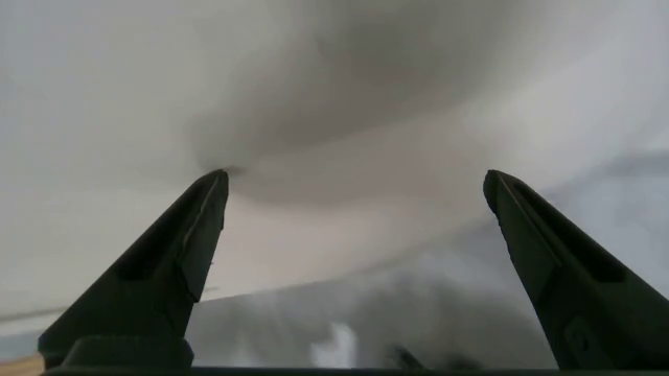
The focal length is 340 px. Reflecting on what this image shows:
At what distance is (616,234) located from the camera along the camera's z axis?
1.880ft

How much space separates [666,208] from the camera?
0.543 m

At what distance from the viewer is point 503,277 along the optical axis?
2.123 feet

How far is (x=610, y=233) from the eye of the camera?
0.577 m
